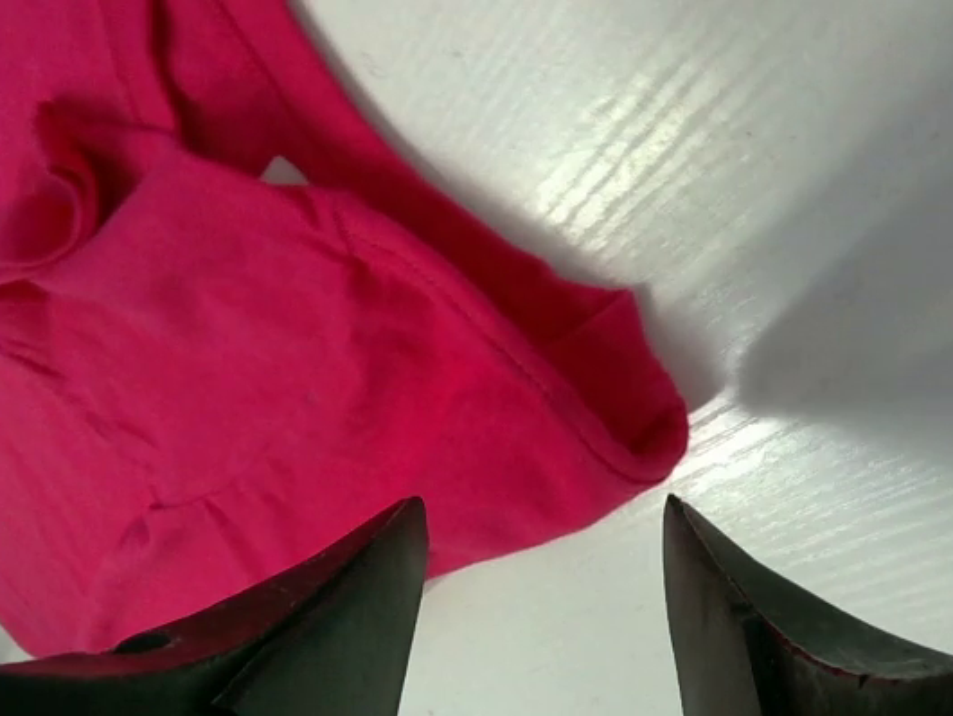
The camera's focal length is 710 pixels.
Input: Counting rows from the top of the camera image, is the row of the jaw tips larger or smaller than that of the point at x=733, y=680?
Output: smaller
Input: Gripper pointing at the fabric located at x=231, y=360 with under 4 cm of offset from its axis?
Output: no
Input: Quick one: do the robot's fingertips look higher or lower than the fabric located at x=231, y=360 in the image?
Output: lower
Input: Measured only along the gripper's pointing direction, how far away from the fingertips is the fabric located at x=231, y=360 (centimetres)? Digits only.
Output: 7.5
